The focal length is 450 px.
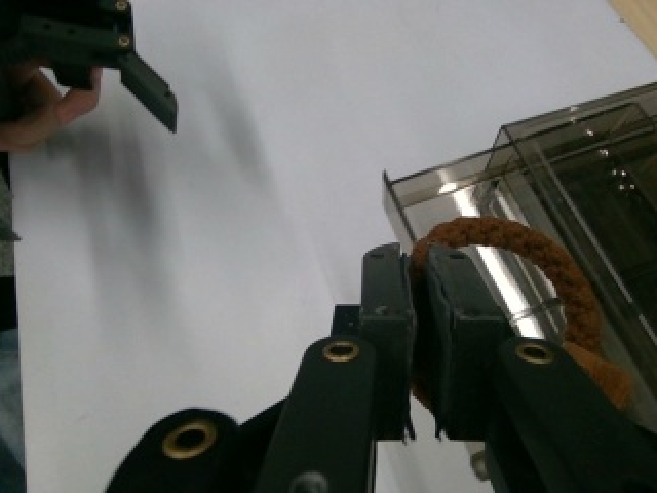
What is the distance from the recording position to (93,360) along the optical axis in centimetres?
28.3

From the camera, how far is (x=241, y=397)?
0.266 m

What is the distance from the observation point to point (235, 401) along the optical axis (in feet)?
0.872

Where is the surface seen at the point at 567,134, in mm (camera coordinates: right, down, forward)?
(119, -56, 211)

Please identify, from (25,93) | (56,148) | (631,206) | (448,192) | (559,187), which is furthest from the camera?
(56,148)

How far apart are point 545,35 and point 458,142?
14.0 cm

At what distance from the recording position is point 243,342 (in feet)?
0.918

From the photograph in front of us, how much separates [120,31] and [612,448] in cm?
28.7

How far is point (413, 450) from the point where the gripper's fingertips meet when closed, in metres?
0.174

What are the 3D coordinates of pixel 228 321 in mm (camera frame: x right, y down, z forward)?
(-62, 47, 286)

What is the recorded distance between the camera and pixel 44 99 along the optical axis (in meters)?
0.295

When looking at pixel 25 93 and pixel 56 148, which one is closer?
pixel 25 93

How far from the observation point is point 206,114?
1.167ft

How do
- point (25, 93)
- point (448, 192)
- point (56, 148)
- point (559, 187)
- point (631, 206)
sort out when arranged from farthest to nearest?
point (56, 148), point (25, 93), point (631, 206), point (448, 192), point (559, 187)

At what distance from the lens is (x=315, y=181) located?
0.323m

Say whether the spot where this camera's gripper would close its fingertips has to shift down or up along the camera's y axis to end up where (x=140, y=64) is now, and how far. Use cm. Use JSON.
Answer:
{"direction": "up", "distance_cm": 10.5}

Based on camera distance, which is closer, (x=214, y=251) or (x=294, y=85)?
(x=214, y=251)

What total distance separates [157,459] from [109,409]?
0.250m

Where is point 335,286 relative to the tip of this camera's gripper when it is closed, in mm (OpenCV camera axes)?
(-13, 19, 178)

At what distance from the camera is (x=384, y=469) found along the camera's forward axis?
0.243 m

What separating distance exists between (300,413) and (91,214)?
31.7 centimetres

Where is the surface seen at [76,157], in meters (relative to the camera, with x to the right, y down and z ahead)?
(-0.186, -0.067, 0.348)

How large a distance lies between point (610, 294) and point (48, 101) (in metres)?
0.334

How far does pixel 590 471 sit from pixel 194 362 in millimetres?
261

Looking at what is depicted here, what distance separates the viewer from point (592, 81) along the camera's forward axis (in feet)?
1.121

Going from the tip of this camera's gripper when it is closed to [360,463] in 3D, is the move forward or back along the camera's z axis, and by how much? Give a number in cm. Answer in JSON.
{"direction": "back", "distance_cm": 6.2}
